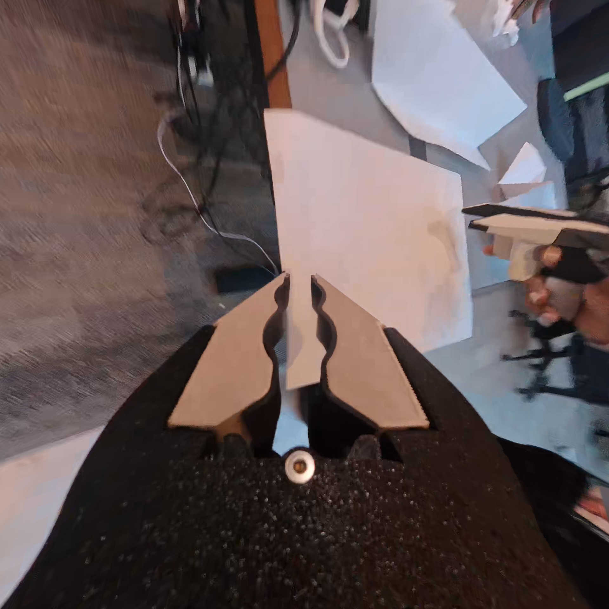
Input: Depth reading at the spot at pixel [604, 28]? Reply in plain English.
Output: Maybe 54.7 centimetres.
Input: Of the grey table @ [492, 387] and the spot at pixel [242, 408], which has the smaller depth? Reply in plain English.
Output: It looks like the spot at pixel [242, 408] is nearer.
Input: What distance separates the spot at pixel [211, 309] from the camera? Reply in plain English.
Output: The camera is 81.7 centimetres from the spot at pixel [211, 309].
